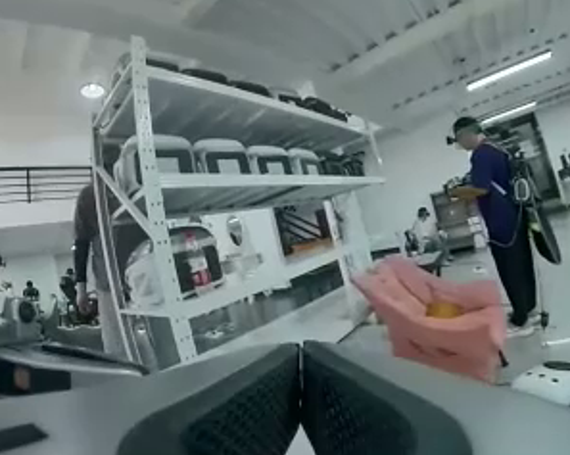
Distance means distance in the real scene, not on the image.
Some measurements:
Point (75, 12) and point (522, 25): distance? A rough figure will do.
458 cm.
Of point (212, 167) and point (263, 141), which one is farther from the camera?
Point (263, 141).
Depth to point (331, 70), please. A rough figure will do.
320 cm.
